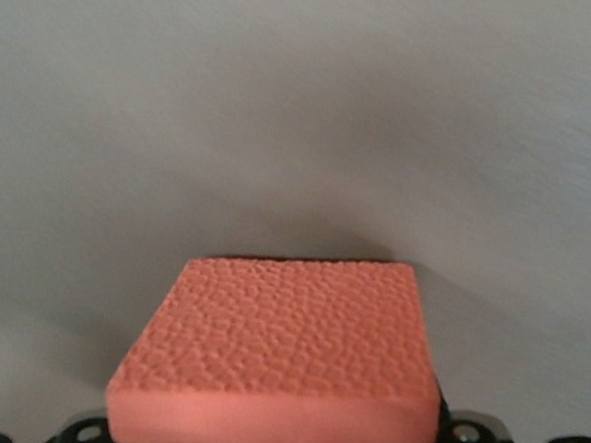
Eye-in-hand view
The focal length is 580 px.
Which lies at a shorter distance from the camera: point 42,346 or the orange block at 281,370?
The orange block at 281,370, I think.
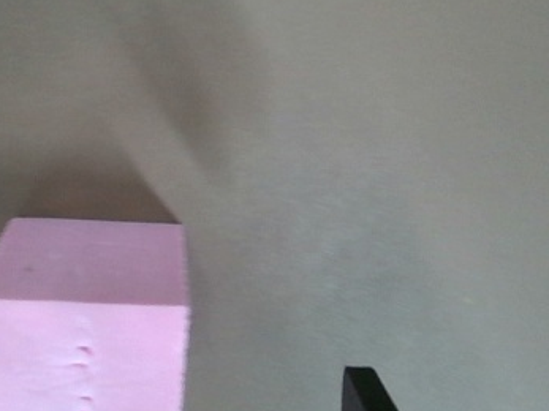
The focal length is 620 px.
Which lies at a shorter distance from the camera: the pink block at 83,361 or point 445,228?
The pink block at 83,361, I think.
